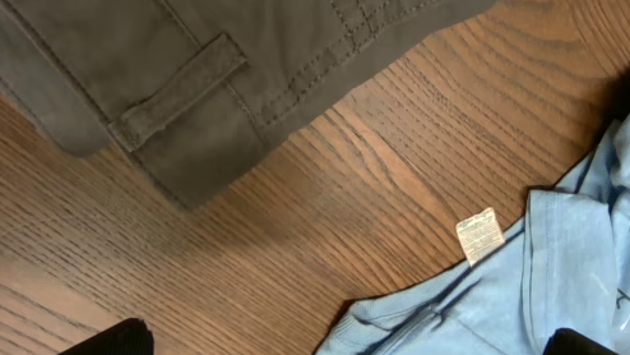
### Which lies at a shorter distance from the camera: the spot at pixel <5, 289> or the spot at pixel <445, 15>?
The spot at pixel <445, 15>.

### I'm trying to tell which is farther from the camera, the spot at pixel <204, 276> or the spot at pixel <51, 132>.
The spot at pixel <204, 276>.

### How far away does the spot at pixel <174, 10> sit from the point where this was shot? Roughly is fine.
130 mm.

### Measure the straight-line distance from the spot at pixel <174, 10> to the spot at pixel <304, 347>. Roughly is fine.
191 mm.

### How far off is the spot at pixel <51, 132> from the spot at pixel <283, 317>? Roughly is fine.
146 mm.

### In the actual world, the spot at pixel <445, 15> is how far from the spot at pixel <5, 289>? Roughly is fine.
235 mm.

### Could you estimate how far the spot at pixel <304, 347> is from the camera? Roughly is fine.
242 mm.

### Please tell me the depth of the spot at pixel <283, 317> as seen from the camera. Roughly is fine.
235 mm.

